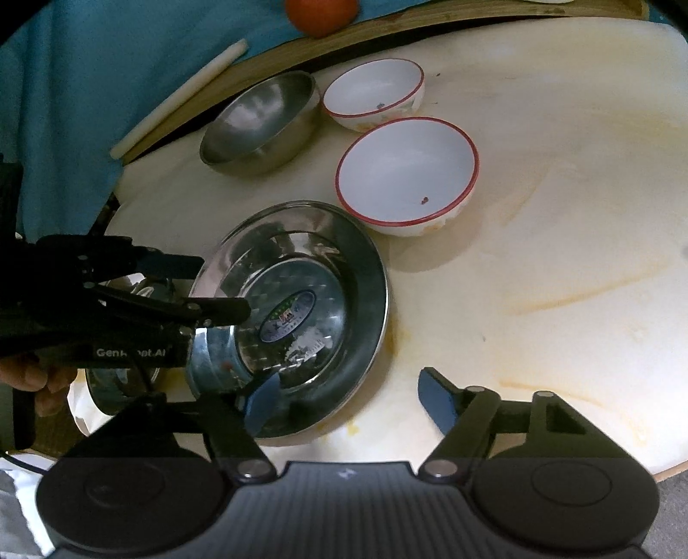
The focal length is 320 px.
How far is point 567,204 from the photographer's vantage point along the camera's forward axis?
0.15m

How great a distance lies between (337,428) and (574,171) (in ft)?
0.68

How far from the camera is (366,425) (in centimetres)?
15.5

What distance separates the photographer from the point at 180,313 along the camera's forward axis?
0.470 ft

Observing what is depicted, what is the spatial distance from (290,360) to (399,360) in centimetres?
6.1

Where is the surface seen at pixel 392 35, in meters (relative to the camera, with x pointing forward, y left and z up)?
(0.220, -0.041, 0.252)

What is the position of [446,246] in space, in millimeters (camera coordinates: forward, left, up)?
(173, -55, 34)

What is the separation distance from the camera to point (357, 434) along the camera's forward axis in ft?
0.51

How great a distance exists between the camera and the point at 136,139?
0.30 m

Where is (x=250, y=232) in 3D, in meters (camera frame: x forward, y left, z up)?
(0.199, 0.063, 0.048)

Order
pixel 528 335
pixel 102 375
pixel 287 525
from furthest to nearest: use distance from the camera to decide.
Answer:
pixel 102 375 → pixel 528 335 → pixel 287 525

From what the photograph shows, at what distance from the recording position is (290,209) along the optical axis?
19.0 cm

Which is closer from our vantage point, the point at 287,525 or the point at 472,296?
the point at 287,525

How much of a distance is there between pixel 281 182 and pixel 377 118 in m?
0.10

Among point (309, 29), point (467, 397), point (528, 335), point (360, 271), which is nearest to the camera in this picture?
point (467, 397)

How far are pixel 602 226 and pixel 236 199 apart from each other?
0.28m

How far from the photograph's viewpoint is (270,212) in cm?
19.4

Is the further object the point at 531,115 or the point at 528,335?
the point at 531,115

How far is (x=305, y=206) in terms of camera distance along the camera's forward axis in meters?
0.19

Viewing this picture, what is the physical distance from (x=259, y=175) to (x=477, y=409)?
0.26 meters

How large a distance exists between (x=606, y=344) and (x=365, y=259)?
13.3 centimetres

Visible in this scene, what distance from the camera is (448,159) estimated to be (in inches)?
6.74

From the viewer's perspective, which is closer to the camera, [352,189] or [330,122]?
[352,189]
